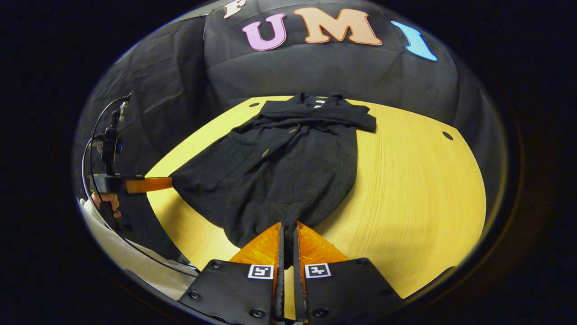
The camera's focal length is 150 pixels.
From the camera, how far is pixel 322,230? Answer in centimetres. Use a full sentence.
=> Pixel 322,230 appears at a camera distance of 20.6 centimeters.
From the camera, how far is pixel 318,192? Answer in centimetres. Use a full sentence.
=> Pixel 318,192 appears at a camera distance of 22.5 centimeters.
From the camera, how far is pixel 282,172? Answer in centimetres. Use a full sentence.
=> Pixel 282,172 appears at a camera distance of 28.3 centimeters.
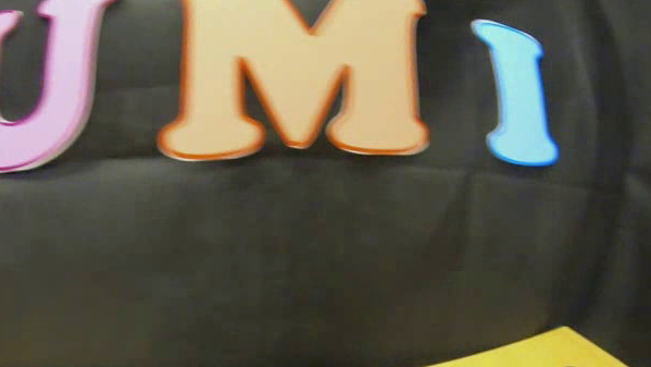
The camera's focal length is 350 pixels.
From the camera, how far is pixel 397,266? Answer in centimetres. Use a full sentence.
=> Pixel 397,266 appears at a camera distance of 48.3 centimeters.
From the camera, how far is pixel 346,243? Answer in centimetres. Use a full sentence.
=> Pixel 346,243 appears at a camera distance of 45.1 centimeters.
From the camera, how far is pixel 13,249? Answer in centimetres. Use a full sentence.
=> Pixel 13,249 appears at a camera distance of 29.1 centimeters.
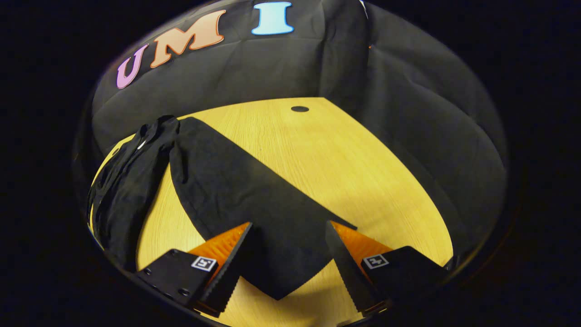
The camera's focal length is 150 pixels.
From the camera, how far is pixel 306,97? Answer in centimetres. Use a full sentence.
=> Pixel 306,97 appears at a camera distance of 52.3 centimeters.
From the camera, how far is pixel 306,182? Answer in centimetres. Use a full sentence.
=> Pixel 306,182 appears at a camera distance of 20.8 centimeters.
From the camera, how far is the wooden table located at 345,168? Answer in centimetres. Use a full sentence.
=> The wooden table located at 345,168 appears at a camera distance of 22.9 centimeters.
